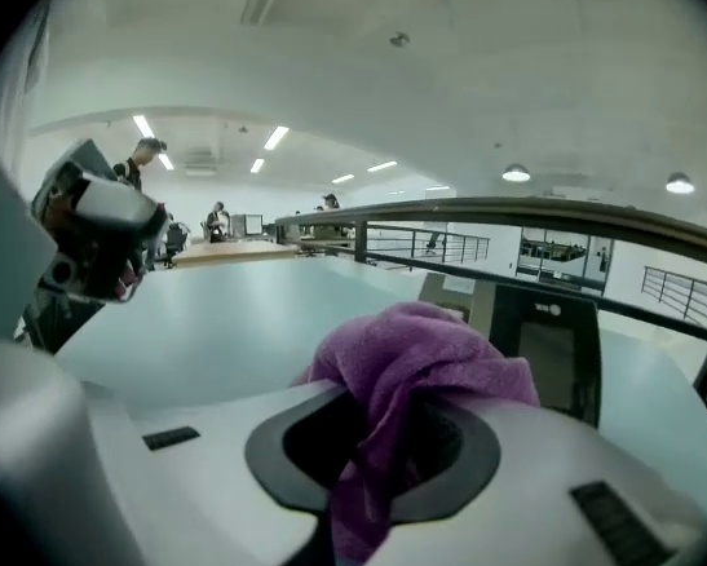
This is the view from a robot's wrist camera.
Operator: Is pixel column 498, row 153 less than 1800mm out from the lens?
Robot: no
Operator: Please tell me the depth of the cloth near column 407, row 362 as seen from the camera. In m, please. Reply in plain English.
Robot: The cloth near column 407, row 362 has a depth from the camera of 0.084m.
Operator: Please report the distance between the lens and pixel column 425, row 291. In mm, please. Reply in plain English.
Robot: Pixel column 425, row 291 lies at roughly 165mm from the camera.
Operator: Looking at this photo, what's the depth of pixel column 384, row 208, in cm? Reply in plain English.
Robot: Pixel column 384, row 208 is at a depth of 80.9cm.
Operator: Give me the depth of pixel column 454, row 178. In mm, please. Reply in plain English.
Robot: Pixel column 454, row 178 sits 3641mm from the camera.
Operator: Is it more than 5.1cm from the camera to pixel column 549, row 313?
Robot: yes
